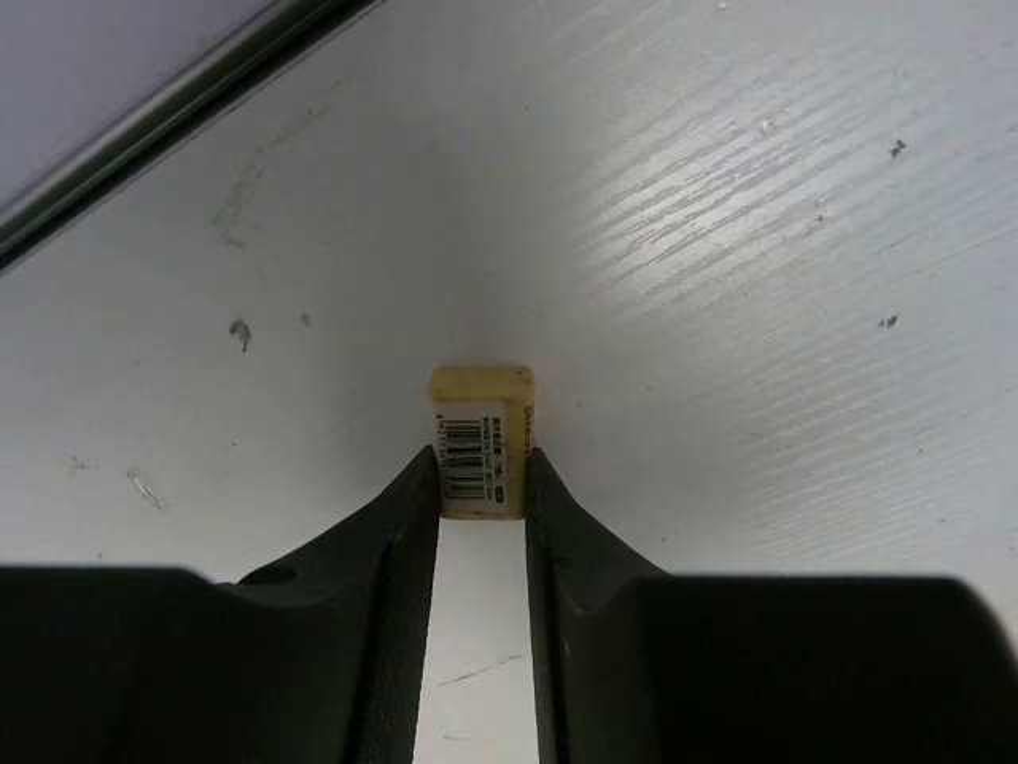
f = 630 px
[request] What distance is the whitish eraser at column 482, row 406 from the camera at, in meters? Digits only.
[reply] 0.126
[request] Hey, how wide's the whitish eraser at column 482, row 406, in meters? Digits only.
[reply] 0.021
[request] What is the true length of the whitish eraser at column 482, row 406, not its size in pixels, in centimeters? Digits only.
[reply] 3.3
